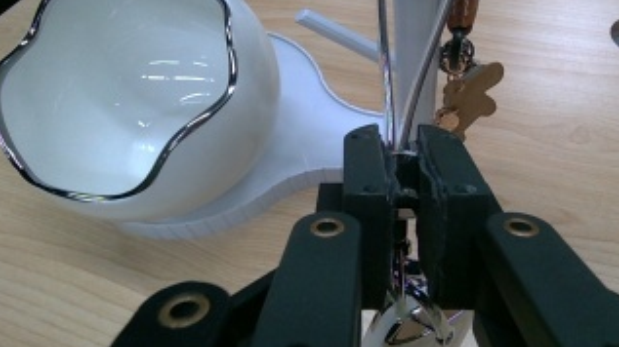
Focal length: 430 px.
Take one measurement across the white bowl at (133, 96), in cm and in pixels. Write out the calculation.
Physical span ≈ 13.5 cm
Edges: (35, 20), (250, 169)
Span in the image = √((250 − 35)² + (169 − 20)²) = 262 px
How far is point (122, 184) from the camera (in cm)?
23.7
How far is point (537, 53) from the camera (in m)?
0.306
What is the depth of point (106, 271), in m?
0.232
